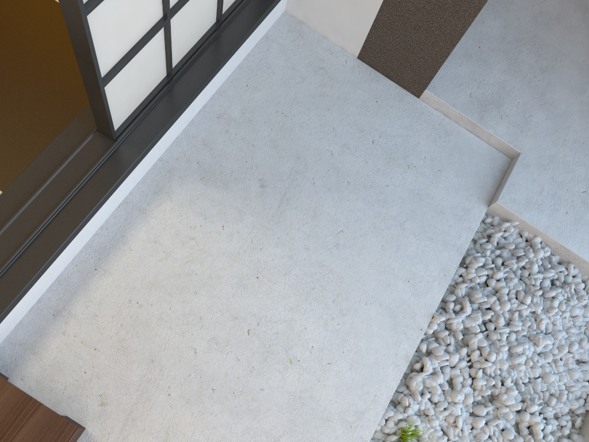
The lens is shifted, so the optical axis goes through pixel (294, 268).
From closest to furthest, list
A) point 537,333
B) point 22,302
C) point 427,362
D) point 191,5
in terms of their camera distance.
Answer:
point 22,302 < point 191,5 < point 427,362 < point 537,333

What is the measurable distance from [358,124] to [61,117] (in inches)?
42.8

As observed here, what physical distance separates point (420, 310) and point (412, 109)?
854 mm

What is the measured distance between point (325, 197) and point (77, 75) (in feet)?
3.11

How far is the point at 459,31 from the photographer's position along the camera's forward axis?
179 centimetres

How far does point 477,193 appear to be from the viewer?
6.73 ft

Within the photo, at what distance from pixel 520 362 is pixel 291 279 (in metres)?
0.90

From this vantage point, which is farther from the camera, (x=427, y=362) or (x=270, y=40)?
(x=270, y=40)

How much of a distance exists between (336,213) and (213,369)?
2.37ft

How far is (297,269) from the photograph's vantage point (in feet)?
5.92

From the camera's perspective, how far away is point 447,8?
174 cm

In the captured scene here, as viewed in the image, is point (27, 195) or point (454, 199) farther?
point (454, 199)

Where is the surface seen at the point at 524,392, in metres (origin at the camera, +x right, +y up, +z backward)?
(0.85, -0.46, -1.87)

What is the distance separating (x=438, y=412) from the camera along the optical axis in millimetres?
1772

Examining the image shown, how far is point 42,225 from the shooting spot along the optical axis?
1520 mm

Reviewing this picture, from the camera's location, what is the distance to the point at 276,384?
65.8 inches

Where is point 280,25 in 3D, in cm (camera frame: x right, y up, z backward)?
(-6, 101, -211)

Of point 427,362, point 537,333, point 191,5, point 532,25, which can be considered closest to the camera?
point 191,5

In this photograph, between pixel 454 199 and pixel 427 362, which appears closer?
pixel 427 362

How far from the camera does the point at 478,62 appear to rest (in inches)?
85.8

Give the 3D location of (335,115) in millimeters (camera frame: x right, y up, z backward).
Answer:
(162, 613, -2026)

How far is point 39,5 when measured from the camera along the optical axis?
1759 millimetres

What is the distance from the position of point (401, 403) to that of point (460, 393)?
0.69ft
